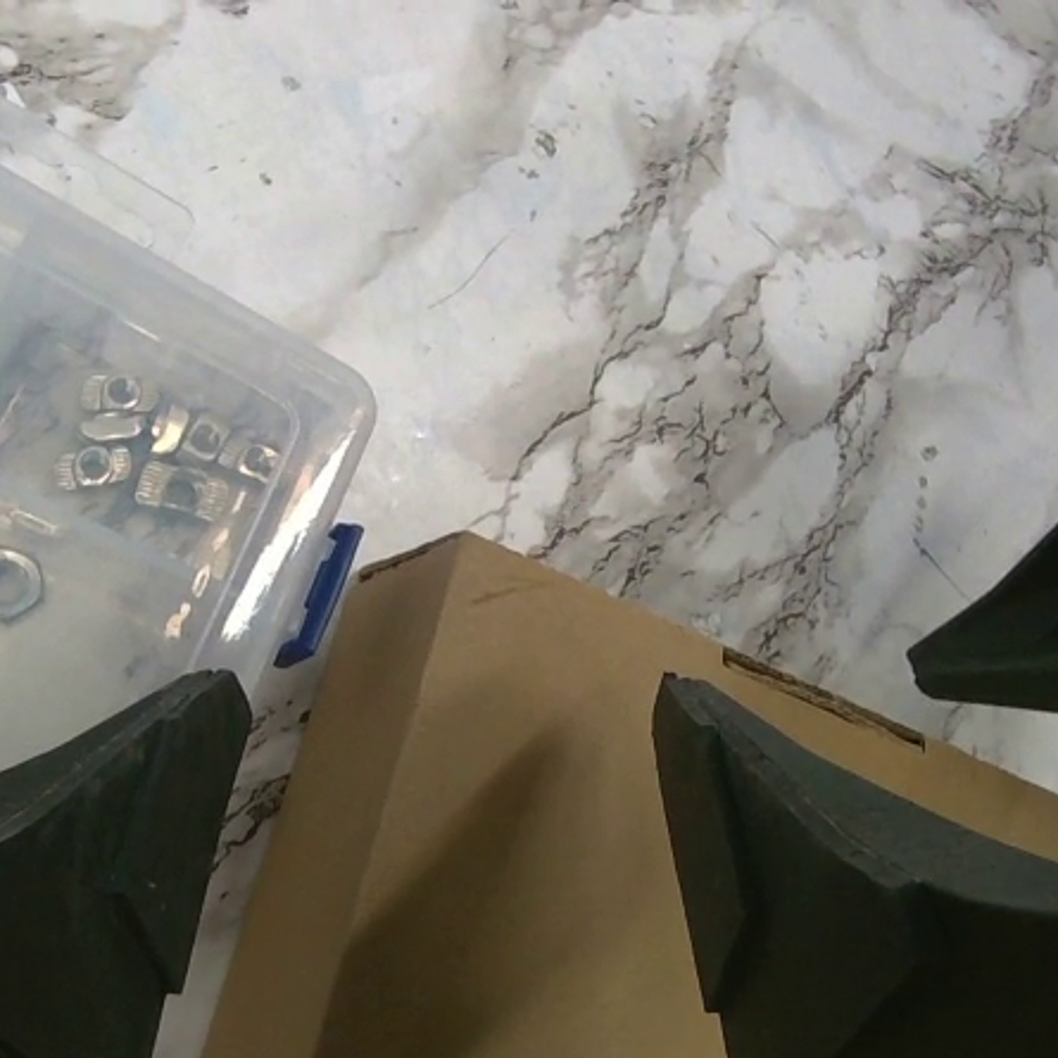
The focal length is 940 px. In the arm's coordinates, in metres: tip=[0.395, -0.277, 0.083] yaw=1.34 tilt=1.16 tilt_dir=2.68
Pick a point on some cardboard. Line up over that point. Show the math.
Cardboard: pixel (462, 964)
Spot straight below the gripper: (427, 703)
Error right in the picture ≈ 0.006 m
Error up in the picture ≈ -0.041 m
Picture right, in the arm's axes = (cos(yaw), sin(yaw)) = (cos(1.34), sin(1.34)) = (0.229, 0.973)
Picture up, in the arm's axes = (-sin(yaw), cos(yaw)) = (-0.973, 0.229)
Move = error right × picture right + error up × picture up = 0.006 × (0.229, 0.973) + (-0.041) × (-0.973, 0.229) = (0.041, -0.004) m
Goal = tip + move = (0.395, -0.277) + (0.041, -0.004) = (0.436, -0.281) m
Length of the move = √(0.041² + (-0.004)²) = 0.041 m
Already lined up (within 0.02 m)? 0.041 ≥ 0.02, so no
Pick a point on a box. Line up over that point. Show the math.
Box: pixel (29, 476)
Spot straight below the gripper: (427, 703)
Error right in the picture ≈ -0.063 m
Error up in the picture ≈ 0.049 m
Picture right, in the arm's axes = (cos(yaw), sin(yaw)) = (cos(1.34), sin(1.34)) = (0.229, 0.973)
Picture up, in the arm's axes = (-sin(yaw), cos(yaw)) = (-0.973, 0.229)
Move = error right × picture right + error up × picture up = -0.063 × (0.229, 0.973) + 0.049 × (-0.973, 0.229) = (-0.062, -0.050) m
Goal = tip + move = (0.395, -0.277) + (-0.062, -0.050) = (0.333, -0.327) m
Length of the move = √((-0.062)² + (-0.050)²) = 0.080 m
Already lined up (within 0.02 m)? 0.080 ≥ 0.02, so no
